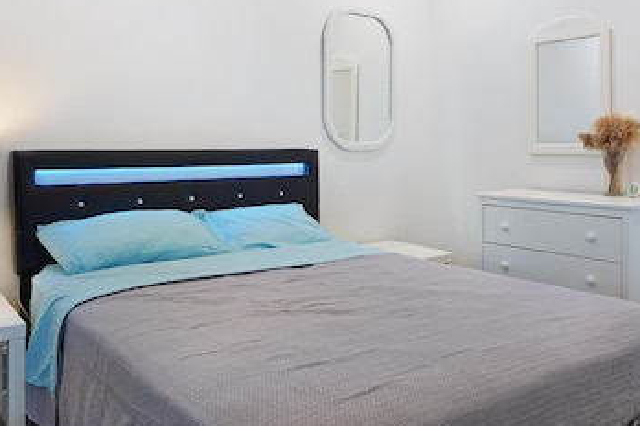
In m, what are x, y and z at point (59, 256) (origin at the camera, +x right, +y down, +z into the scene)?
(-1.12, 0.18, 2.73)

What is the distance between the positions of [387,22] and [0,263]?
2.80 m

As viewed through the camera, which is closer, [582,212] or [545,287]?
[545,287]

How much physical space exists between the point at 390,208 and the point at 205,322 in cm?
257

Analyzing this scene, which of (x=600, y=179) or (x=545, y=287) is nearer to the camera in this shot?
(x=545, y=287)

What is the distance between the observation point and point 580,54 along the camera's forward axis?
355cm

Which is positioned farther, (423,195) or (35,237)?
(423,195)

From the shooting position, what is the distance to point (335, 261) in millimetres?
2939

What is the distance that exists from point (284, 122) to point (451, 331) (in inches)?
88.4

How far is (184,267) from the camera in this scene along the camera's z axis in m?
2.72

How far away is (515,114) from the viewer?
156 inches

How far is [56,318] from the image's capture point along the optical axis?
2.31 metres

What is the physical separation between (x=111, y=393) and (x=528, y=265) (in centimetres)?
246

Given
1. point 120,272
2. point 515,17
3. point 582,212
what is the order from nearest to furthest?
point 120,272
point 582,212
point 515,17

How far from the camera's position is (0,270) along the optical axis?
2955mm

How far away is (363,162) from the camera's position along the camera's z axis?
420 cm

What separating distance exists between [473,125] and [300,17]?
4.71 ft

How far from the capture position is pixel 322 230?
3.44 meters

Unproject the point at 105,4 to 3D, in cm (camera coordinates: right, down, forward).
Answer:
(-108, -106, 309)

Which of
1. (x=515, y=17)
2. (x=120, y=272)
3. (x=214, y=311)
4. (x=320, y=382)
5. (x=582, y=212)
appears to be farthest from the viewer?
(x=515, y=17)

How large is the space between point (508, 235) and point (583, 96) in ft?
3.16

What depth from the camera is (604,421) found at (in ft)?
5.47

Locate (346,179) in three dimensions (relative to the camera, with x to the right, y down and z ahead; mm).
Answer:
(187, -236, 4131)
